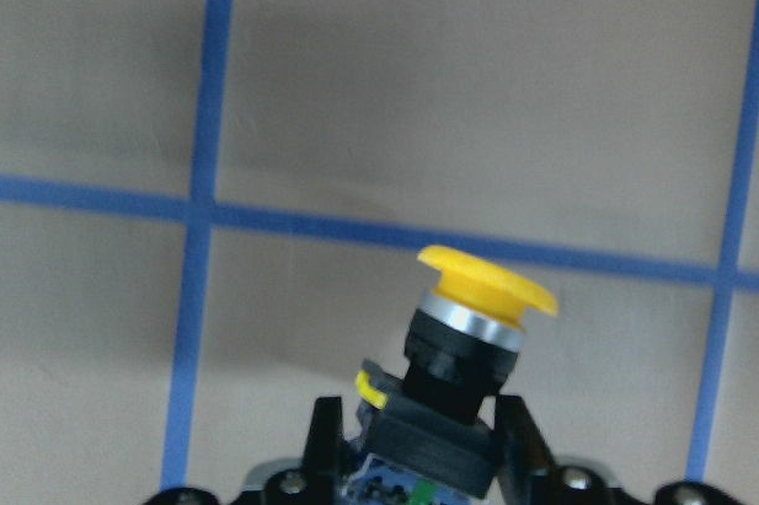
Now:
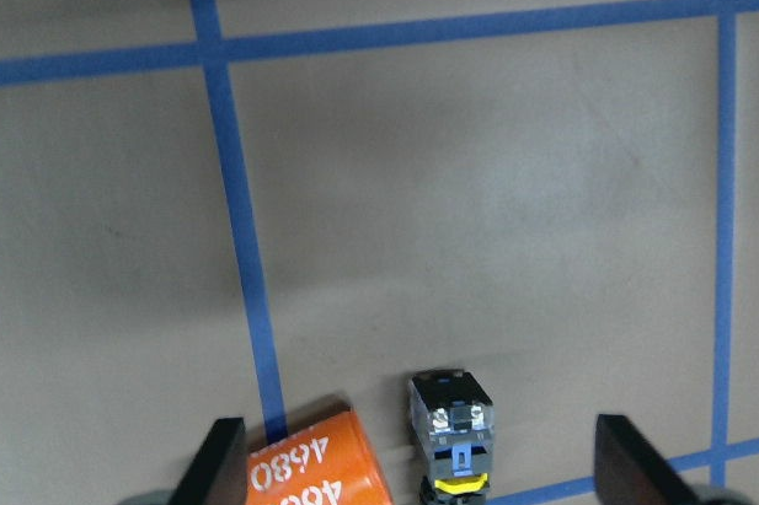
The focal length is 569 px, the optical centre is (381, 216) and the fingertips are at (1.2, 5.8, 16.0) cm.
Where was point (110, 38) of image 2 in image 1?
[103, 177]
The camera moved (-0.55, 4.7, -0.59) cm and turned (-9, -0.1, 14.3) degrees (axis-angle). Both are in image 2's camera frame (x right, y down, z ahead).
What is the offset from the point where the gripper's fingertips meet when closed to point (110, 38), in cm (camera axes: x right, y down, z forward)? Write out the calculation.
In image 1: (103, 177)
Lens distortion: small
Corrected for the turn = (103, 177) rotated by (9, 0.1, -14.3) degrees = (88, 158)
Parallax in y = 158 - 38 = 120 px
Pixels from centre = 158 - 216 = -58 px
Depth = (focal length · move down - pixels from centre · move ahead) / parallax = (569 · 4.7 - (-58) · (-0.59)) / 120 = (2674.3 - 34.22) / 120 = 2640.08 / 120 = 22.0 cm
Right of the camera = (x - centre x) · depth / focal length = (110 - 381) · 22.0 / 569 = -10.5 cm
Down from the camera = (y - centre y) · depth / focal length = (38 - 216) · 22.0 / 569 = -6.9 cm
Offset = (right, down, depth) - fingertips = (-10.5, -6.9, 22.0) - (1.2, 5.8, 16.0) = (-11.7, -12.7, 6.0) cm
Between the fingers? no
